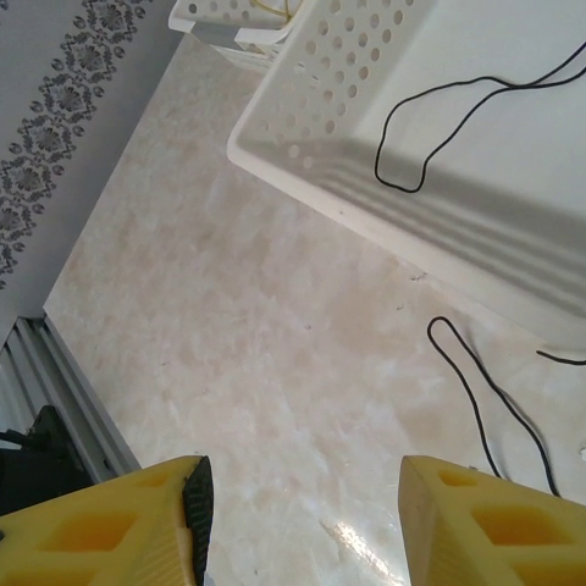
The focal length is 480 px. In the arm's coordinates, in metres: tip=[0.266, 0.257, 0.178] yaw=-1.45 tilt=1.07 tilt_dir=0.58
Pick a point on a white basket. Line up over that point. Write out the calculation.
White basket: pixel (552, 213)
Going straight down, the gripper lands at: (543, 505)
Offset right in the image ≈ 0.035 m
Offset up in the image ≈ 0.137 m
Image right, in the arm's axes = (cos(yaw), sin(yaw)) = (cos(-1.45), sin(-1.45)) = (0.121, -0.993)
Image up, in the arm's axes = (-sin(yaw), cos(yaw)) = (0.993, 0.121)
Move = offset right × image right + offset up × image up = 0.035 × (0.121, -0.993) + 0.137 × (0.993, 0.121) = (0.140, -0.018) m
Target = tip + move = (0.266, 0.257) + (0.140, -0.018) = (0.406, 0.239) m
Length of the move = √(0.140² + (-0.018)²) = 0.141 m
Lined up already (within 0.02 m)? 0.141 ≥ 0.02, so no
